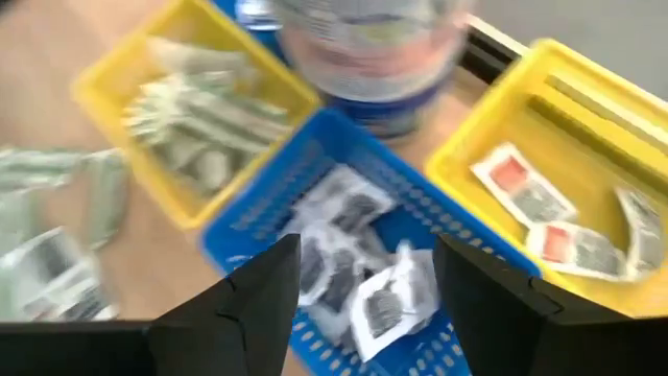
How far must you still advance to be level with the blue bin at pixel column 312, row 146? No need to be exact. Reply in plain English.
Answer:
The fingertips would come level with the blue bin at pixel column 312, row 146 after a forward move of 12 cm.
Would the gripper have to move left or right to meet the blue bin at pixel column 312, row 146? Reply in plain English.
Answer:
To bring the tool in line with the blue bin at pixel column 312, row 146, nudge it left.
